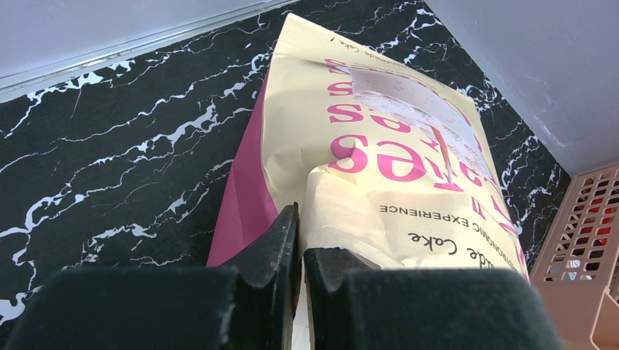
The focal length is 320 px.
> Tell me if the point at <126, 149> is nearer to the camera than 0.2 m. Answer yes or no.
no
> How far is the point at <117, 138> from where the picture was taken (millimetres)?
295 mm
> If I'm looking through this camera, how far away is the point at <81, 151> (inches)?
11.1 in
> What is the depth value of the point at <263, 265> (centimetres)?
8.3 cm
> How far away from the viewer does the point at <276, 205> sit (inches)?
6.1 in
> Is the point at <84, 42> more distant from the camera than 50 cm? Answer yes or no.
no
